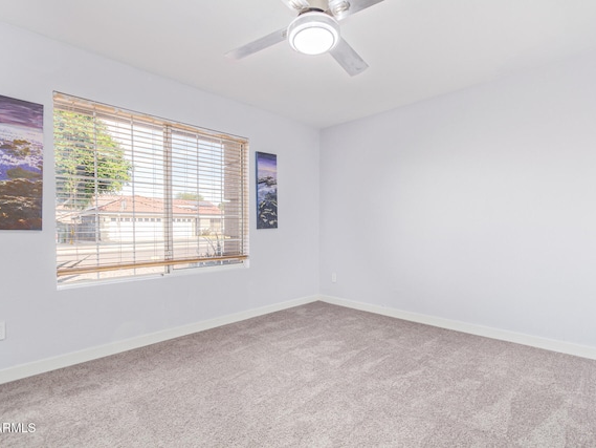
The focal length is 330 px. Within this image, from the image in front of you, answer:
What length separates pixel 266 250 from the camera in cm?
419

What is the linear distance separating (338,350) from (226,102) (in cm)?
291

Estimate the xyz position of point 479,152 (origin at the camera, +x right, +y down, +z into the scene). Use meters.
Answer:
(1.87, -0.73, 3.39)

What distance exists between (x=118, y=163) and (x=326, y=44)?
2.15 meters

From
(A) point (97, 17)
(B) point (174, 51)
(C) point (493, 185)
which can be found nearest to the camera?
(A) point (97, 17)

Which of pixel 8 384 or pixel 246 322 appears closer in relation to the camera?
pixel 8 384

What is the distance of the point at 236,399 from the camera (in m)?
2.13

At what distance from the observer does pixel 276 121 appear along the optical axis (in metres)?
4.32

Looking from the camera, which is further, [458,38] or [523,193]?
[523,193]

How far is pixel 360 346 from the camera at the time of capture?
10.0 feet

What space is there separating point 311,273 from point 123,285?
2.58 metres

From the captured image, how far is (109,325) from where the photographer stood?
2.85 meters

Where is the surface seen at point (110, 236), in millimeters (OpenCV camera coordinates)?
(-1683, 114, 2937)

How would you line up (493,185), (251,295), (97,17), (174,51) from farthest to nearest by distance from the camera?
(251,295) > (493,185) > (174,51) > (97,17)

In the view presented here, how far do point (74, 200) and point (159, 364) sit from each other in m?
1.52

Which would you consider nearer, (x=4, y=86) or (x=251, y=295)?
(x=4, y=86)

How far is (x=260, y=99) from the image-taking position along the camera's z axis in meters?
3.78

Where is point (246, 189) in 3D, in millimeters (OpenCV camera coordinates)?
(-632, -423, 4028)

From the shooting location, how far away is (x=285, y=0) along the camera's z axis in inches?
69.8

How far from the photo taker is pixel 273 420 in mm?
1903

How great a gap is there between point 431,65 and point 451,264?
203 cm

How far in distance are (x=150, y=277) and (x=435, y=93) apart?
140 inches

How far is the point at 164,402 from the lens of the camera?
2.08 metres
